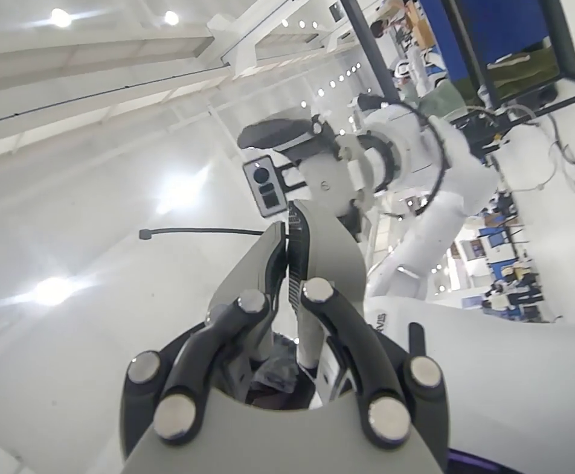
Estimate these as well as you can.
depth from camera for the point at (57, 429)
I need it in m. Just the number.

3.23

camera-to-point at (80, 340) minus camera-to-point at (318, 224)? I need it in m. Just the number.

3.41

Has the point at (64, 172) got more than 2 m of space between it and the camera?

yes

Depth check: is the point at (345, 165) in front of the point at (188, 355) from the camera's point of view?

no

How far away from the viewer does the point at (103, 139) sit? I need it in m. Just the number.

3.96

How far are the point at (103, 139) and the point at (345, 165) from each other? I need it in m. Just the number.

4.79

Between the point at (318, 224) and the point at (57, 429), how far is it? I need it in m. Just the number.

4.77

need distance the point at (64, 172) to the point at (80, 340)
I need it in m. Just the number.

2.23

